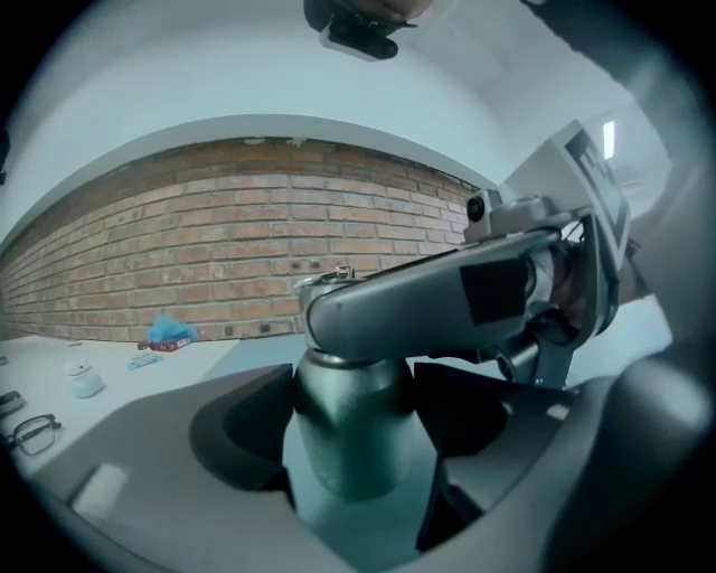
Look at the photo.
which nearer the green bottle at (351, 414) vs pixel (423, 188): green bottle at (351, 414)
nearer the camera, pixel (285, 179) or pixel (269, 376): pixel (269, 376)
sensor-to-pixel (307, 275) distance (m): 0.496
